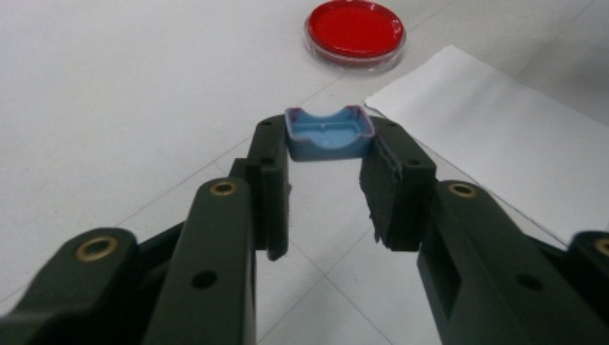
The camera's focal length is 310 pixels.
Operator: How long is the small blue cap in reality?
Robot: 0.023 meters
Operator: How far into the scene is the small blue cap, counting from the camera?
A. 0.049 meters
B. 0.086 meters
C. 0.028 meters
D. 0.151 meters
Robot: B. 0.086 meters
